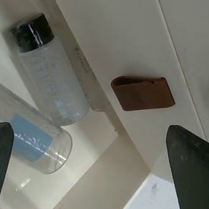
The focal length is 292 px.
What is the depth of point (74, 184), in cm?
31.1
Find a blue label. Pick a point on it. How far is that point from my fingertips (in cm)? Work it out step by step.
Where the fingertips would meet: pixel (89, 130), depth ≈ 14.9 cm
Blue label: pixel (31, 138), depth ≈ 21.4 cm
Forward = object depth − fingertip depth = 21.4 − 14.9 = 6.5 cm
Right of the fingertips ≈ -4.6 cm
Down from the fingertips ≈ 1.3 cm
Distance = √(forward² + right² + down²) = √(6.5² + (-4.6)² + 1.3²) = 8.1 cm
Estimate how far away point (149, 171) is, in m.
0.275
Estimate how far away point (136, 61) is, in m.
0.172
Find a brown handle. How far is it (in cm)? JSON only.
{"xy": [143, 92], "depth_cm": 17.6}
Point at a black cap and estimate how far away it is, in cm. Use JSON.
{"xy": [33, 33], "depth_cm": 21.7}
